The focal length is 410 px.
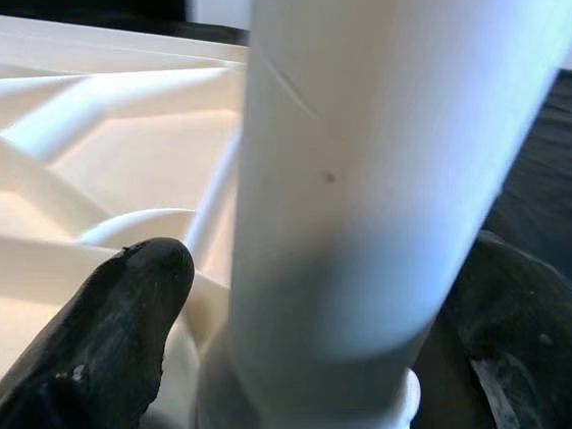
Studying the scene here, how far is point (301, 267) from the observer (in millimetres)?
63

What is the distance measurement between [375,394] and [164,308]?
4.2 centimetres

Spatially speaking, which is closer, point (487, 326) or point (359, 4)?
point (359, 4)

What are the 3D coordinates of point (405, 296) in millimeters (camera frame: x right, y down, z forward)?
(17, 12, 61)

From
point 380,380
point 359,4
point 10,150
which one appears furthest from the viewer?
point 10,150

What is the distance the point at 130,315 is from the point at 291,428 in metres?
0.04

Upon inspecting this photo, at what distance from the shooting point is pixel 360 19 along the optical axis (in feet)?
0.16

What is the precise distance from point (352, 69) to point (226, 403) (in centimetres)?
6.8

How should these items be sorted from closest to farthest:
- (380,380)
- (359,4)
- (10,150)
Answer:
(359,4), (380,380), (10,150)

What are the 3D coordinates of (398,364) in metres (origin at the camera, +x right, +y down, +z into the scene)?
(0.020, 0.026, 0.073)

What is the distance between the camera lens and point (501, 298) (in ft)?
0.24

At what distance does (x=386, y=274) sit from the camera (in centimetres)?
5.9

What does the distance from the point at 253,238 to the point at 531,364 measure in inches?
1.91

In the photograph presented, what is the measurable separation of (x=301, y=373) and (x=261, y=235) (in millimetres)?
25

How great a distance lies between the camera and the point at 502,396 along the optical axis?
0.07 metres

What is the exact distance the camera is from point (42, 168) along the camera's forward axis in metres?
0.20

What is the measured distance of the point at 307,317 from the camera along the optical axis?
65 mm

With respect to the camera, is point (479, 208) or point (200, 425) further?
point (200, 425)

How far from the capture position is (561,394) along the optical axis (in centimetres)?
6.1

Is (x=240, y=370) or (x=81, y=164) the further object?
(x=81, y=164)

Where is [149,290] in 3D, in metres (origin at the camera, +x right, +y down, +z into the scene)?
(-0.025, 0.014, 0.074)

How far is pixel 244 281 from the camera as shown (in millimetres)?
77

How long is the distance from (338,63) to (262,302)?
0.04 metres
